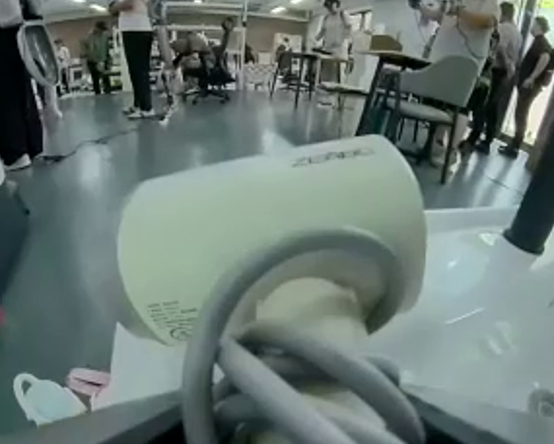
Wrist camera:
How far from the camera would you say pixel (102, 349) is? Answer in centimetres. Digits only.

59.6

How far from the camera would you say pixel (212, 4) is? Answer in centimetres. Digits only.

501.8

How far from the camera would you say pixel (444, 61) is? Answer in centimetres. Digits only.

130.9

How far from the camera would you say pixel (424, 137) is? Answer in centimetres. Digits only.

252.7

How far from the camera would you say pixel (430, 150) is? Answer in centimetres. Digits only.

210.1

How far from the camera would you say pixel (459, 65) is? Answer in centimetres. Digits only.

131.6

